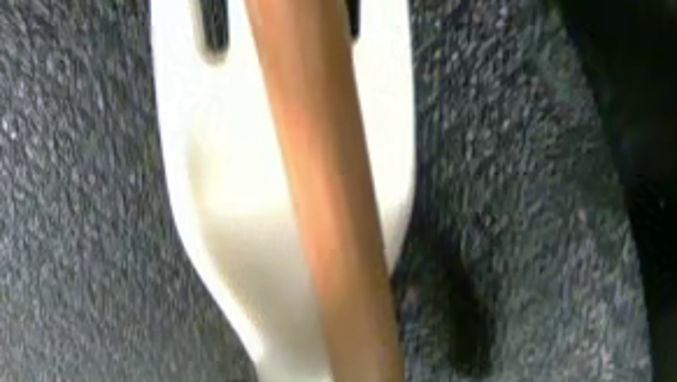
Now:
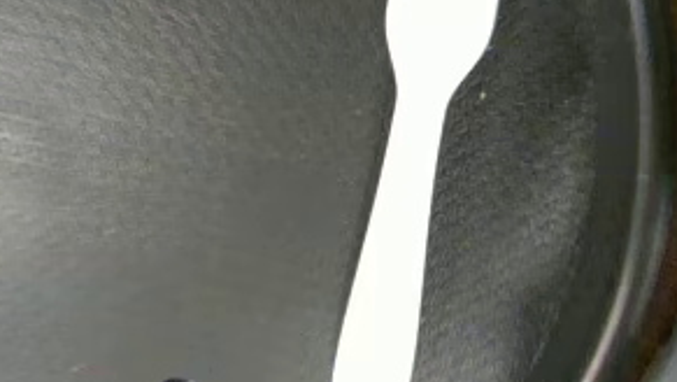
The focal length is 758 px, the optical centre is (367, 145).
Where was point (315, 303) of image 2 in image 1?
out of view
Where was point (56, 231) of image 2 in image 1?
out of view
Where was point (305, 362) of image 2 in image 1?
out of view
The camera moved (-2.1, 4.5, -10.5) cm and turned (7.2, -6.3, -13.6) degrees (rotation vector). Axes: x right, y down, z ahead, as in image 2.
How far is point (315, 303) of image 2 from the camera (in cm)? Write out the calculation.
In image 1: out of view, so can't triangulate
Estimated depth ≈ 22.5 cm
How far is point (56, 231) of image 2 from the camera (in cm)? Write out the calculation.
In image 1: out of view, so can't triangulate
Estimated depth ≈ 23.5 cm
